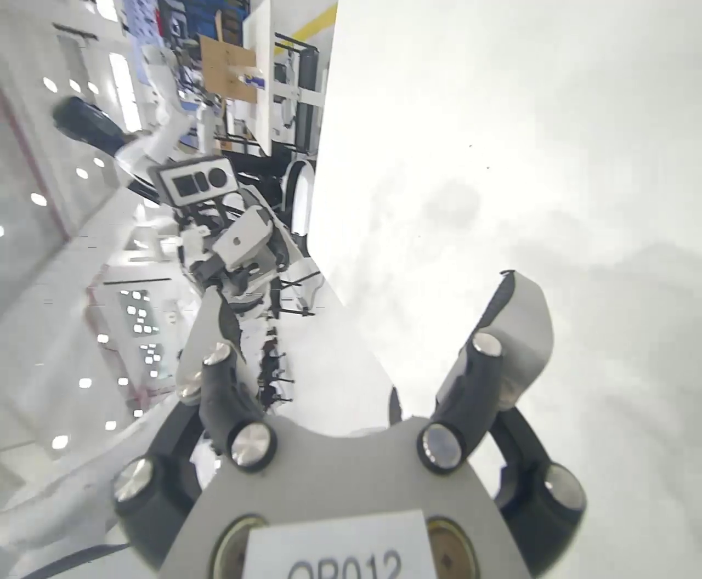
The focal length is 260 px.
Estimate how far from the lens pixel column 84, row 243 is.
418.0 centimeters.
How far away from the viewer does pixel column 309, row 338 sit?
298.4 centimeters.
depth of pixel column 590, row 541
15.5 centimeters.
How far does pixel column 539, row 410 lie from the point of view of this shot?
17.7 centimeters.
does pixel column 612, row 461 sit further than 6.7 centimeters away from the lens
Yes.
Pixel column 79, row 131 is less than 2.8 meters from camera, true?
Yes.
